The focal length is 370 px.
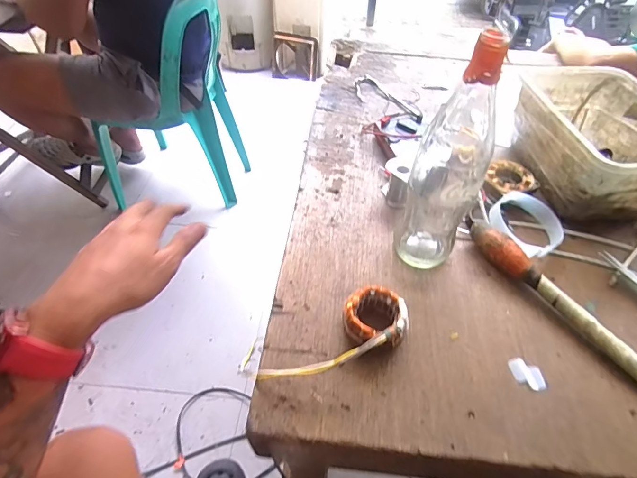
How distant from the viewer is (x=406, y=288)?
0.483 m

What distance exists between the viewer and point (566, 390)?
0.396 m

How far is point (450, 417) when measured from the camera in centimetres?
38.0

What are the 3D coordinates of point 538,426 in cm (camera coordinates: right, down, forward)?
(22.7, 19.3, 37.3)

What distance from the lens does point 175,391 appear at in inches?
40.66

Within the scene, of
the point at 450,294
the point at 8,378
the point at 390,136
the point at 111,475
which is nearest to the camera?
the point at 8,378

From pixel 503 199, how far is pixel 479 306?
0.592 feet

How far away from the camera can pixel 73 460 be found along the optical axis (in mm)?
343

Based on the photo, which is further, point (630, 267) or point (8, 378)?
point (630, 267)

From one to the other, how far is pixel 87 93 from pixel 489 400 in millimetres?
1236

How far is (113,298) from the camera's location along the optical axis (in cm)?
30.0

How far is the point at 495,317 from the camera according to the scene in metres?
0.456

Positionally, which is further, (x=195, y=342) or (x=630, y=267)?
(x=195, y=342)

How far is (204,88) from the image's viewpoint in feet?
3.912

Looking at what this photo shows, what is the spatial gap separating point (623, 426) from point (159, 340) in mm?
1118

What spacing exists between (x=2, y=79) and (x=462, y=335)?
130.8 cm

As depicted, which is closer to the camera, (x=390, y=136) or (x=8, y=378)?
(x=8, y=378)

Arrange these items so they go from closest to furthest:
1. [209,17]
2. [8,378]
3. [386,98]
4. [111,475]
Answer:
1. [8,378]
2. [111,475]
3. [386,98]
4. [209,17]

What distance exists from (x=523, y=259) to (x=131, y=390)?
105.6 centimetres

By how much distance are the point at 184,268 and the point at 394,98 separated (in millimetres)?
884

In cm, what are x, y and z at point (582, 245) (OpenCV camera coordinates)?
(38.8, 1.0, 53.1)

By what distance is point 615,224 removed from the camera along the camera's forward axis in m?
0.568

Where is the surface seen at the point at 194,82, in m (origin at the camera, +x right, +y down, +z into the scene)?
(-0.380, -0.480, 1.142)
